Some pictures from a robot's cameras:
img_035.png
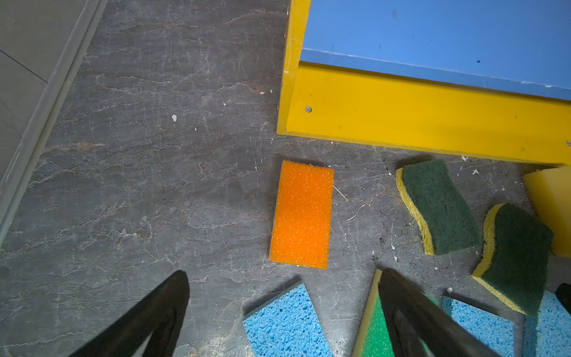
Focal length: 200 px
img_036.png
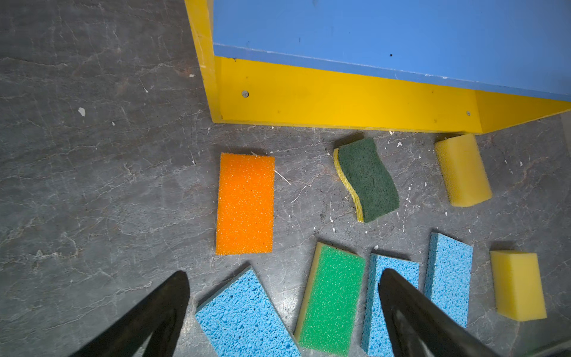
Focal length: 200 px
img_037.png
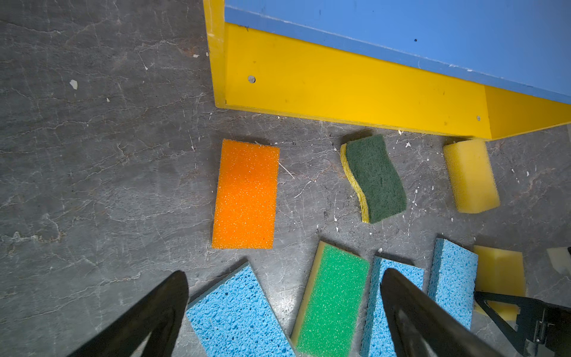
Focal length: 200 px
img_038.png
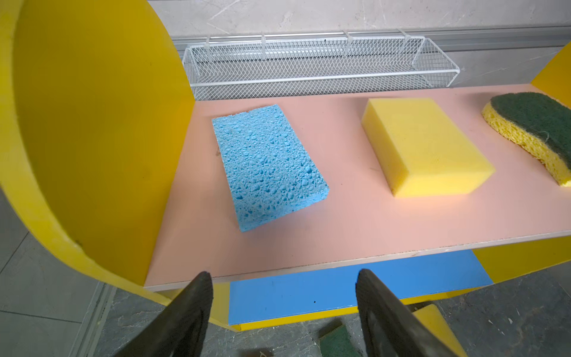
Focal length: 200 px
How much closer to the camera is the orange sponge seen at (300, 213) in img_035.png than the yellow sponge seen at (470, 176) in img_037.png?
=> 8.6 cm
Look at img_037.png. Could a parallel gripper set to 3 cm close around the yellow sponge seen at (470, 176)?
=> nope
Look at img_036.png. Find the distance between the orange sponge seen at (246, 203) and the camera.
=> approximately 24.8 cm
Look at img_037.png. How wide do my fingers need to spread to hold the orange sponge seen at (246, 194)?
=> approximately 6.8 cm
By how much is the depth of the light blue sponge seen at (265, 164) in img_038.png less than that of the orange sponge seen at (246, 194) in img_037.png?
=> 5.6 cm
